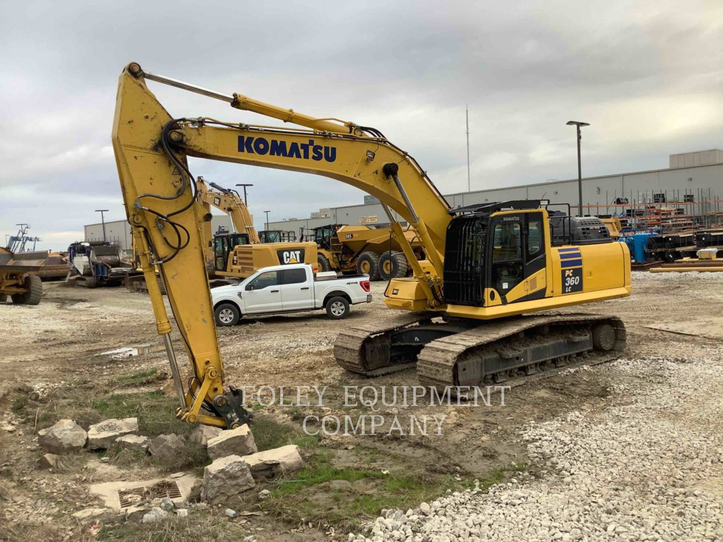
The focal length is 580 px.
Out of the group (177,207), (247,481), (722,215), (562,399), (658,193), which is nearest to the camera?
(247,481)

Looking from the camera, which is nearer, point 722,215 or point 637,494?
point 637,494

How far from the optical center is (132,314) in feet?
65.2

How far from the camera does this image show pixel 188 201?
6.43 m

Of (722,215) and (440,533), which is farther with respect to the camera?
(722,215)

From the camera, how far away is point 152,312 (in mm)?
20484

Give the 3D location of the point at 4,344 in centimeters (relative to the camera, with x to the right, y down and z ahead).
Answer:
(-872, 180, 1415)

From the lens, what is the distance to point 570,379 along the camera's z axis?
9070 millimetres

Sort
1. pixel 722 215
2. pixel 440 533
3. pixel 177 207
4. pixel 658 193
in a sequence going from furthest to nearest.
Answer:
pixel 658 193, pixel 722 215, pixel 177 207, pixel 440 533

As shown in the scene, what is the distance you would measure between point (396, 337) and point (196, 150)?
4702 millimetres

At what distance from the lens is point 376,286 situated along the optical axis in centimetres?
2475

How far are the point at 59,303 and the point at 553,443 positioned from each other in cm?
2275

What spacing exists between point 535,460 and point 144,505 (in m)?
3.80

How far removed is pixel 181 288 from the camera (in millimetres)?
6328

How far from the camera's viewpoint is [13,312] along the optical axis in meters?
19.6

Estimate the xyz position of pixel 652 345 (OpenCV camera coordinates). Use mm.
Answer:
(5670, 1443, 11297)

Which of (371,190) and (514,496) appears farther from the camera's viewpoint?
(371,190)

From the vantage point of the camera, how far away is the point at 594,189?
2034 inches

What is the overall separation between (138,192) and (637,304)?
15.2 metres

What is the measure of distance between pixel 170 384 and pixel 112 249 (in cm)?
2683

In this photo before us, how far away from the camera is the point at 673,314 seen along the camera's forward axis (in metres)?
14.9

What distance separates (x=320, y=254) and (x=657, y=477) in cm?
2231

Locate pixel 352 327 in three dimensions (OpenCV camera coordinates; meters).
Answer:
(-0.15, 0.98, 10.07)
